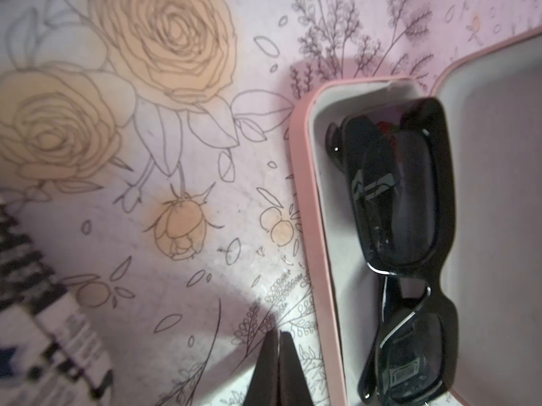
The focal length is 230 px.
(1) What's the length of the vector from pixel column 313, row 236 to pixel column 381, row 214? Answer in centimeters. Tell me briefly.
Solution: ~2.7 cm
(2) Camera distance of pixel column 192, row 280? Answer in centimeters. Answer in a sentence.
Solution: Its depth is about 8.1 cm.
(3) Pixel column 271, row 231 is less than 4.4 cm from camera, true?
Solution: no
